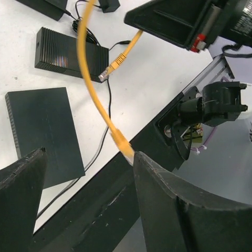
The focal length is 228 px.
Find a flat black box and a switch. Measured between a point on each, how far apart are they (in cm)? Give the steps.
Flat black box: pixel (43, 126), depth ≈ 36.6 cm
Switch: pixel (70, 49), depth ≈ 40.9 cm
Difference in the image plane ≈ 14.4 cm
Depth difference = 40.9 − 36.6 = 4.3 cm
Distance = √(difference in the image plane² + depth difference²) = √(14.4² + 4.3²) = 15.0 cm
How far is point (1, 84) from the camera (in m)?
0.365
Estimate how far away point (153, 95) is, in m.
0.541
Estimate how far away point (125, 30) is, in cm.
52.4
